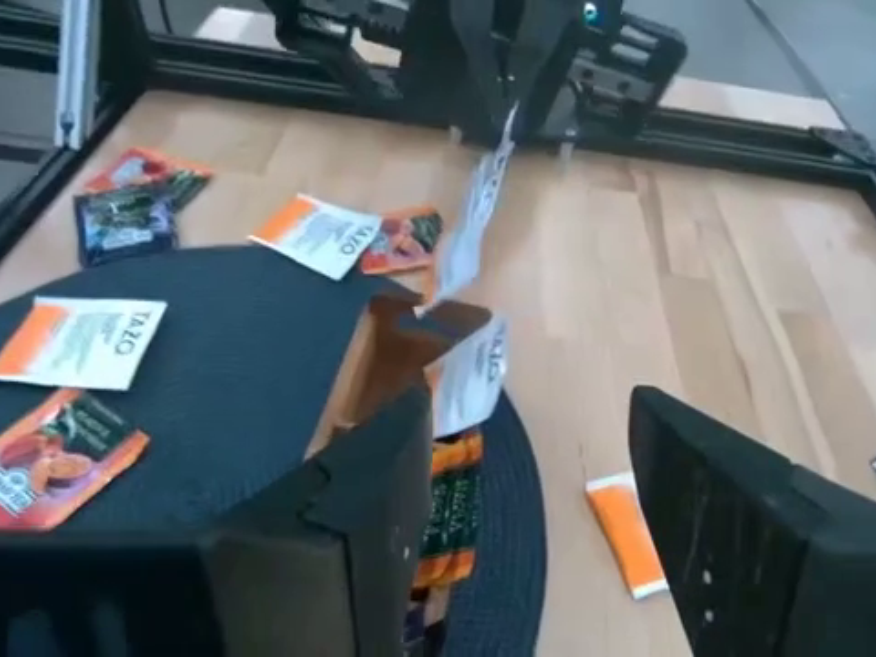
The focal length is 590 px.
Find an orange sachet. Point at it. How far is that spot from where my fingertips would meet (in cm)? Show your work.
Where the fingertips would meet: pixel (535, 425), depth ≈ 10.9 cm
Orange sachet: pixel (612, 493), depth ≈ 34.4 cm
Ahead = object depth − fingertip depth = 34.4 − 10.9 = 23.5 cm
Right of the fingertips ≈ 6.8 cm
Down from the fingertips ≈ 8.0 cm
Straight-line distance = √(ahead² + right² + down²) = √(23.5² + 6.8² + 8.0²) = 25.7 cm
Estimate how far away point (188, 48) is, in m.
0.570
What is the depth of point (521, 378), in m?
0.393
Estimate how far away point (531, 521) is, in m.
0.327
